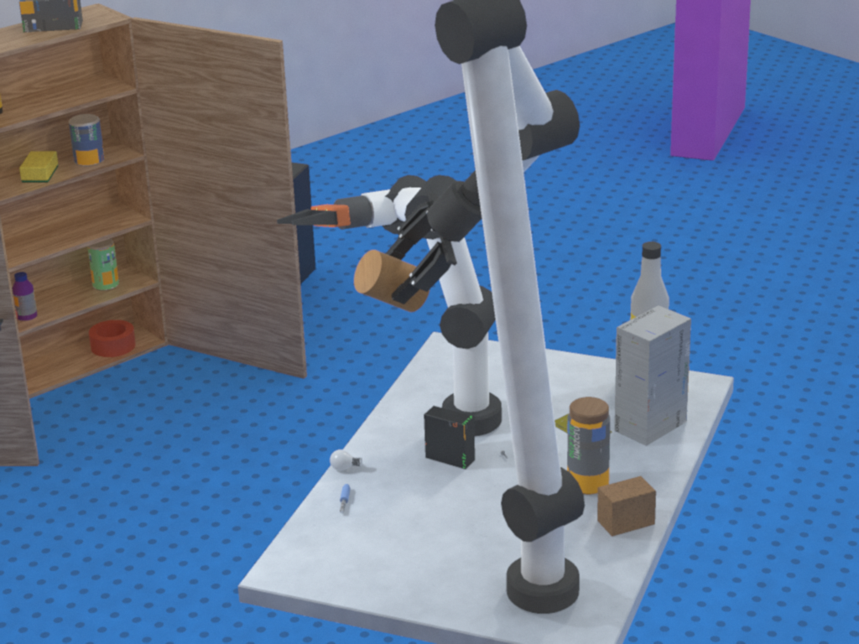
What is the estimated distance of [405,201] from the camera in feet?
8.887

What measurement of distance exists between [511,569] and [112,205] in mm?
2437

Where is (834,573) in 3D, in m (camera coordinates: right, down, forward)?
(0.835, 0.518, 3.677)

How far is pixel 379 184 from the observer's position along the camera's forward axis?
5.514 m

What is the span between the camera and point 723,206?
17.350 ft

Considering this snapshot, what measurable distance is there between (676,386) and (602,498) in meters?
0.291

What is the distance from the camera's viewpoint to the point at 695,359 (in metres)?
4.484

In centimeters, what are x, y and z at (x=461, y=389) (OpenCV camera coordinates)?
(5.0, 10.4, 273.4)

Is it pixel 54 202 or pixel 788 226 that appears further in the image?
pixel 788 226

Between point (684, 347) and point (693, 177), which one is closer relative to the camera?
point (684, 347)

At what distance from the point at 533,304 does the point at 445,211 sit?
21.5 centimetres

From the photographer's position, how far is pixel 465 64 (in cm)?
211.0

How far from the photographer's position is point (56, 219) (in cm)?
446.4

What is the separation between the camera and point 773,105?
5.996 meters

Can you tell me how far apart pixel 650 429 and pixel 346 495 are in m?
0.478

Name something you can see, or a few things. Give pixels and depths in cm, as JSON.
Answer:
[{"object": "box", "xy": [450, 437], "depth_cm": 265.5}, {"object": "jar", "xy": [589, 443], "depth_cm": 255.1}]

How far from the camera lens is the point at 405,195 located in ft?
8.948

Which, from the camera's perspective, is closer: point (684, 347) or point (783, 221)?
point (684, 347)
